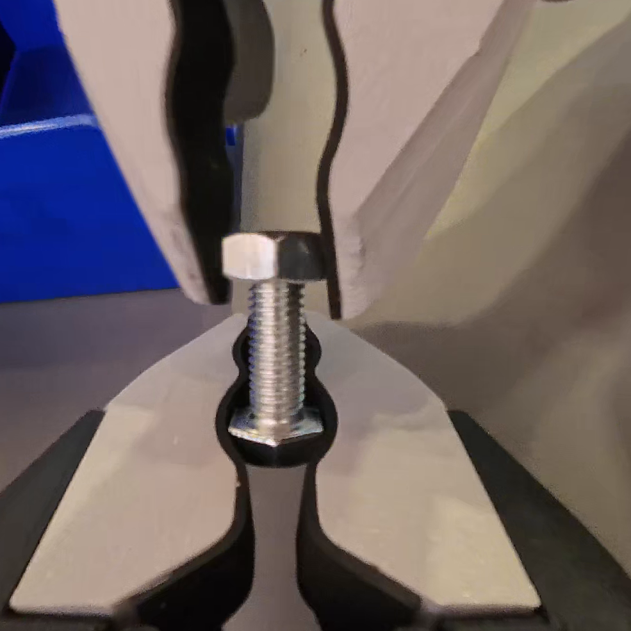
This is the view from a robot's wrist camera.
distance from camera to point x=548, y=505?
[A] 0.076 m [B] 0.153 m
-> A
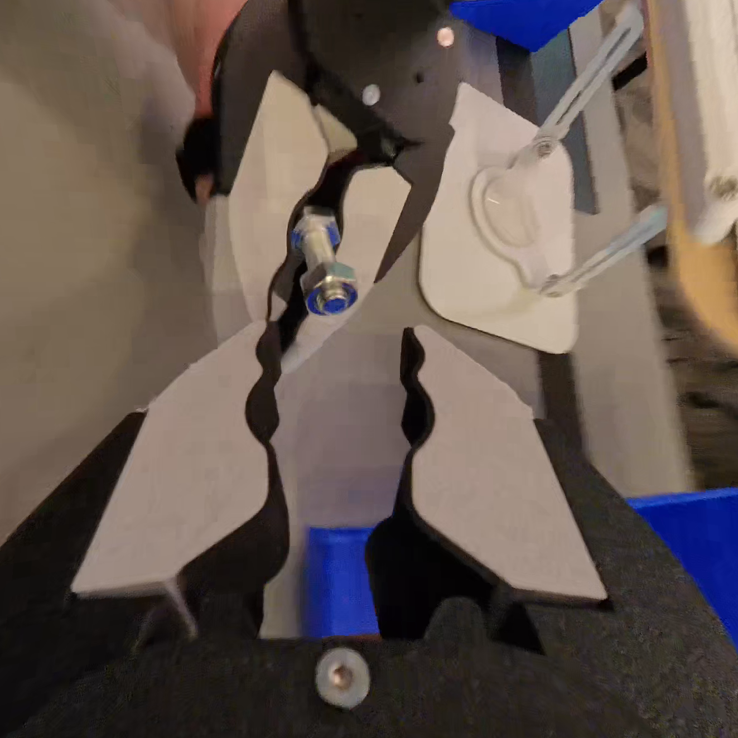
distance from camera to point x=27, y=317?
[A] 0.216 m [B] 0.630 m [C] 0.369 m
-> A
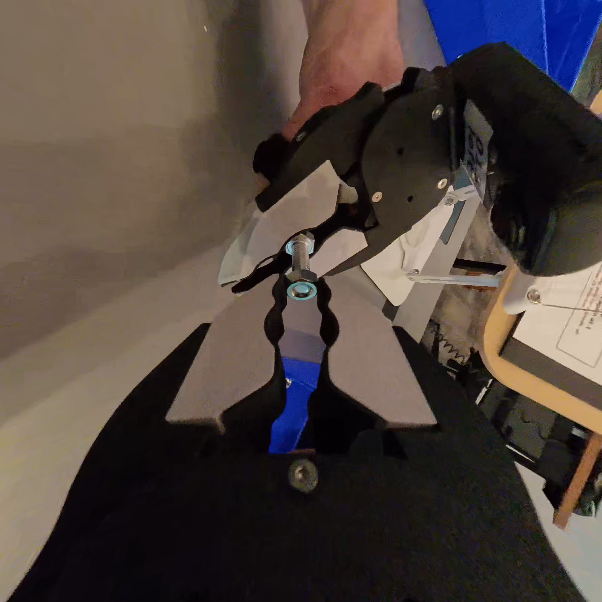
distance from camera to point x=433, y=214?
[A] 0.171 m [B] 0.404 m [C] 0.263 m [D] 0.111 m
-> B
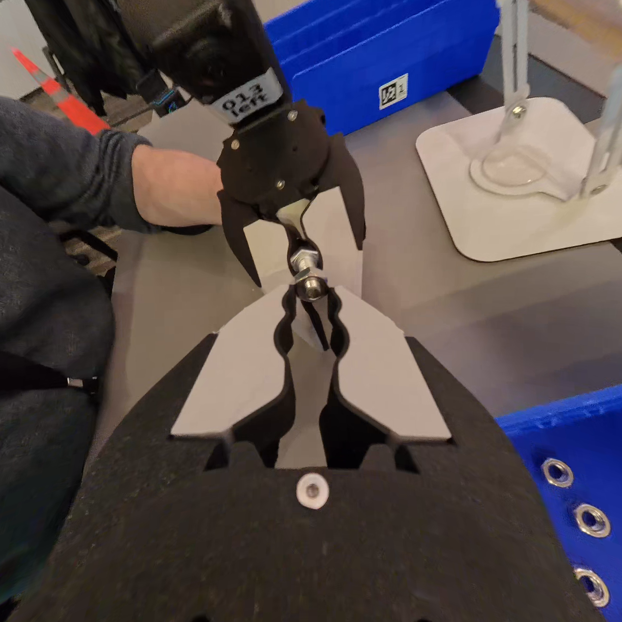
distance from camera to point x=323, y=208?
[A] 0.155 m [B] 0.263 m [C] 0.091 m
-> A
